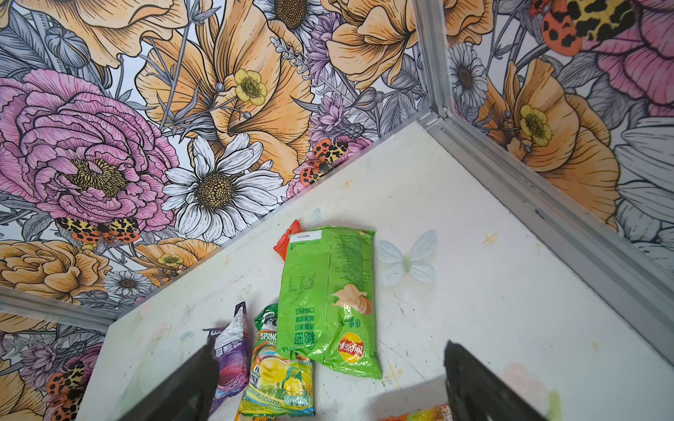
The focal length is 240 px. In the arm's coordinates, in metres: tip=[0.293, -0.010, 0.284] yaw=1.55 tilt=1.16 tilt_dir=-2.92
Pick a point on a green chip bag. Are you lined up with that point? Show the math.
Green chip bag: pixel (326, 299)
Where the gripper would land, going straight down: (436, 390)
Gap right in the image ≈ -0.125 m
Gap up in the image ≈ 0.113 m
Image right, in the arm's axes = (cos(yaw), sin(yaw)) = (cos(1.55), sin(1.55)) = (0.021, 1.000)
Image up, in the arm's axes = (-sin(yaw), cos(yaw)) = (-1.000, 0.021)
Move = gap right × image right + gap up × image up = -0.125 × (0.021, 1.000) + 0.113 × (-1.000, 0.021) = (-0.116, -0.123) m
New position = tip + move = (0.293, -0.010) + (-0.116, -0.123) = (0.177, -0.133) m
Distance to move = √((-0.116)² + (-0.123)²) = 0.169 m
Lined up (within 0.02 m)? 0.169 ≥ 0.02, so no
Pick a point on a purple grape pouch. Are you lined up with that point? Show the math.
Purple grape pouch: pixel (230, 348)
Where the gripper would land, going straight down: (436, 390)
Gap right in the image ≈ -0.330 m
Gap up in the image ≈ 0.068 m
Image right, in the arm's axes = (cos(yaw), sin(yaw)) = (cos(1.55), sin(1.55)) = (0.021, 1.000)
Image up, in the arm's axes = (-sin(yaw), cos(yaw)) = (-1.000, 0.021)
Move = gap right × image right + gap up × image up = -0.330 × (0.021, 1.000) + 0.068 × (-1.000, 0.021) = (-0.075, -0.329) m
New position = tip + move = (0.293, -0.010) + (-0.075, -0.329) = (0.218, -0.339) m
Distance to move = √((-0.075)² + (-0.329)²) = 0.337 m
Lined up (within 0.02 m)? 0.337 ≥ 0.02, so no
